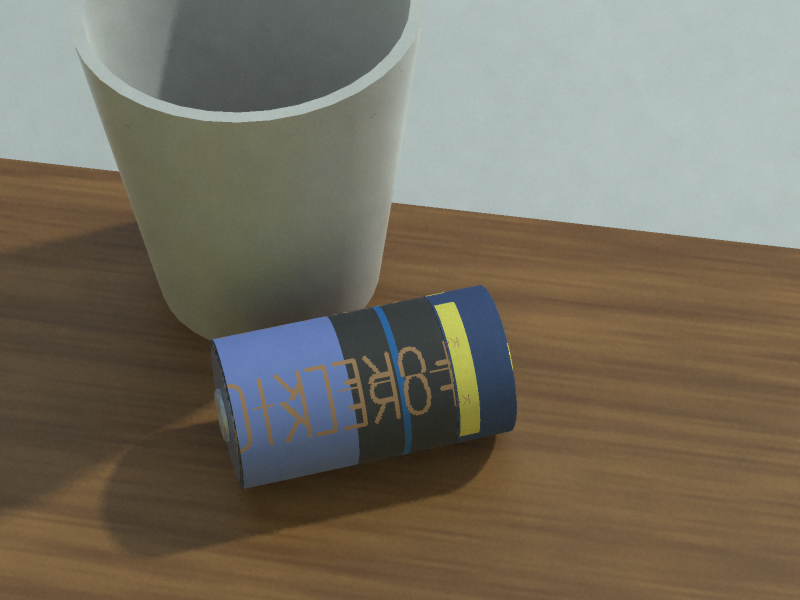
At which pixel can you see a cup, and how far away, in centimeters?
[254, 177], 45.0 centimeters

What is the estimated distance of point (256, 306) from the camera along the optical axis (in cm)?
48.8

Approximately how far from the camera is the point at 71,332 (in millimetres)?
507

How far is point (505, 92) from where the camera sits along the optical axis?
1.851ft

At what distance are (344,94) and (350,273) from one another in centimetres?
6.2

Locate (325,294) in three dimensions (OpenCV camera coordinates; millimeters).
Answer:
(-17, -1, 491)

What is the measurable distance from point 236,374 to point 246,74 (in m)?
0.09

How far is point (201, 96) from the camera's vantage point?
0.51 m

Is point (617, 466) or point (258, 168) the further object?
point (617, 466)

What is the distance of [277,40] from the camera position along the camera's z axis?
50.7 cm

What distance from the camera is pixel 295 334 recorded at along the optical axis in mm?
462

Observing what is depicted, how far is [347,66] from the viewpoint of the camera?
503 mm

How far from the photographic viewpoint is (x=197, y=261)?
479mm

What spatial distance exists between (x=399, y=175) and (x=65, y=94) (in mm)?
93

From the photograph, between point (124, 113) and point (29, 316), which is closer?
point (124, 113)

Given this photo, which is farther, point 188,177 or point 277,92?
point 277,92

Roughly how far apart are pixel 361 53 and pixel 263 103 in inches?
1.31

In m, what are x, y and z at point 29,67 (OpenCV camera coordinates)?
(-0.098, -0.062, 0.574)
